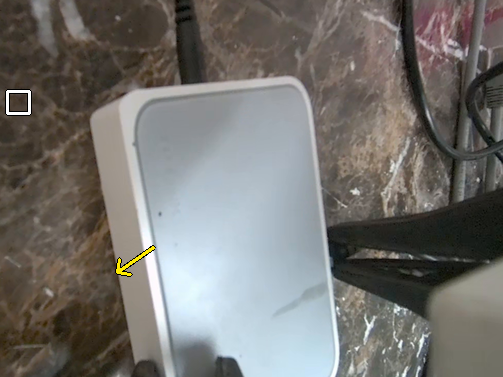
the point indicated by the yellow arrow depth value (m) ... 0.097
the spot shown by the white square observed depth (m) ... 0.078
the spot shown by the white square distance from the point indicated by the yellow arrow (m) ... 0.051
